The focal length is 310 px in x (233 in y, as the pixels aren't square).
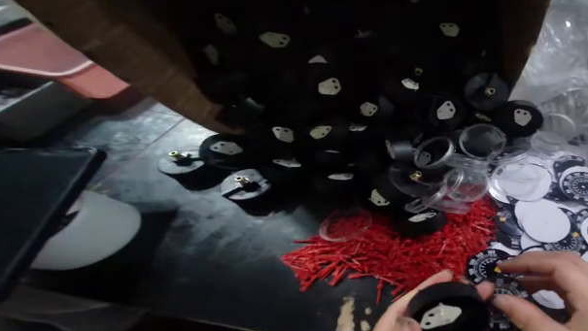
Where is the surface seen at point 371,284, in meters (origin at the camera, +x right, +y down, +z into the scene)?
(0.055, 0.138, 0.273)

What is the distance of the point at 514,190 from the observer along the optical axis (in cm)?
25.2

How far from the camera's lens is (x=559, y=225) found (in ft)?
0.708

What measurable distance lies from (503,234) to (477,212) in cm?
3.8

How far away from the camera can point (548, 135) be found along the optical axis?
268mm

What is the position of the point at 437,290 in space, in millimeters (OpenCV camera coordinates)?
(73, 100, 170)

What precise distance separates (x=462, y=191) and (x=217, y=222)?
9.48 inches

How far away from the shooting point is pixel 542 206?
232 mm

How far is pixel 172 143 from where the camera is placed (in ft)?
1.601

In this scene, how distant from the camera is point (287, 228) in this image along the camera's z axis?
13.62 inches

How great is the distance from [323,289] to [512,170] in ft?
0.745

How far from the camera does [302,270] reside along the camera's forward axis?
30.6 centimetres

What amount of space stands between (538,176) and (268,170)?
27.7 centimetres

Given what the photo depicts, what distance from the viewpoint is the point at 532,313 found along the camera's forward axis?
0.141 meters

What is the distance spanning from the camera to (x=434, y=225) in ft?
0.843

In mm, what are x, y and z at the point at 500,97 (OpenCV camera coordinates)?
(184, -98, 273)

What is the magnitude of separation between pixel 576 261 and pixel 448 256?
0.114 m
